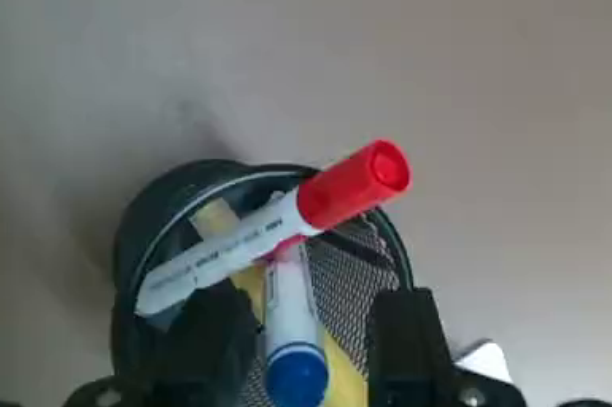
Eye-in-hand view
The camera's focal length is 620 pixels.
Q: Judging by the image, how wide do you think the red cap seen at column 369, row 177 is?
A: 0.5in
